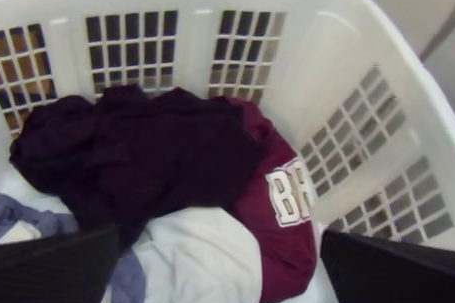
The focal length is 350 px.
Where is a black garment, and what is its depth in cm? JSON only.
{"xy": [138, 156], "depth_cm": 36.8}
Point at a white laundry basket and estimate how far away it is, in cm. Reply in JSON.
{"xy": [284, 41], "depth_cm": 40.3}
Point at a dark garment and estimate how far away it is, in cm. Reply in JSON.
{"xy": [271, 208], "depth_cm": 46.5}
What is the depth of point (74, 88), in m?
0.38
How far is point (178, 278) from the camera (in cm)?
37.0
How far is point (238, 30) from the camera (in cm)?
37.9
